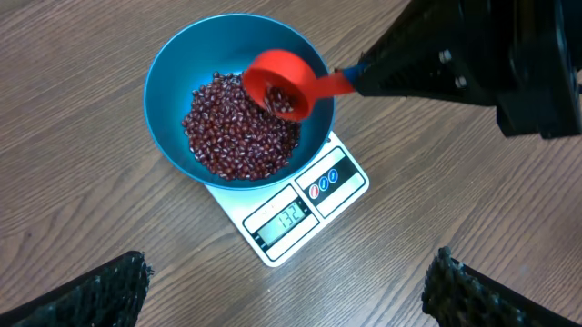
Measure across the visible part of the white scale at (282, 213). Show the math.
Real size ≈ 15.1 cm
Edge pixels: (238, 229), (346, 148)
Size in pixels = √((346 − 238)² + (229 − 148)²) = 135 px
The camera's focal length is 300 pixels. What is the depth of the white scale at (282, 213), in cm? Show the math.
Depth = focal length × real size / size in pixels = 300 × 15.1 / 135 = 33.6 cm
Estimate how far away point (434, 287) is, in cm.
9.6
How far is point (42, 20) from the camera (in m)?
0.361
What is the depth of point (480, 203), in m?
0.375
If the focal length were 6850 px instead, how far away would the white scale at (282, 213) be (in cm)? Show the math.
Depth = focal length × real size / size in pixels = 6850 × 15.1 / 135 = 766.2 cm
